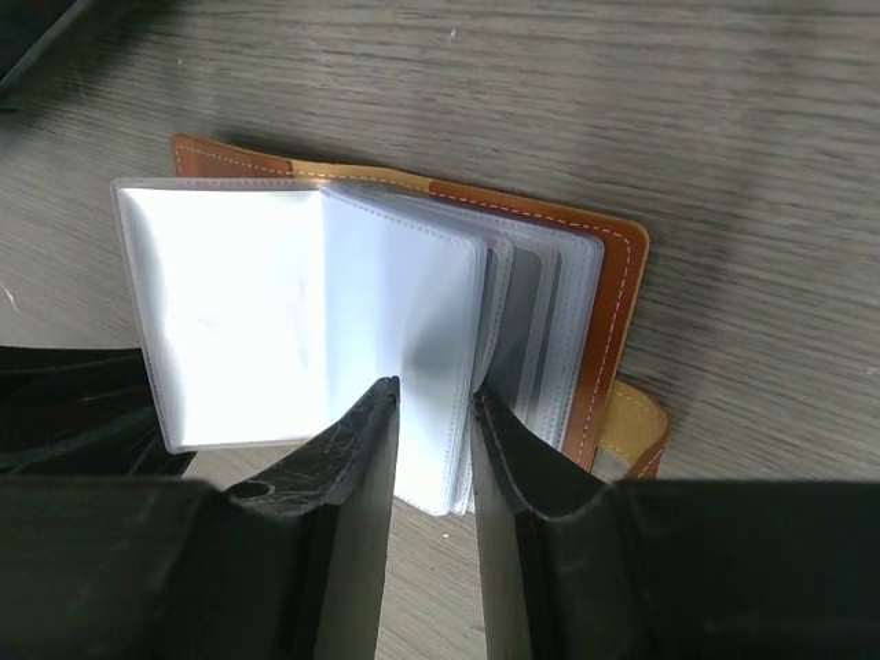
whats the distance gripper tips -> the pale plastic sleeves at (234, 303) roughly 6.7 cm
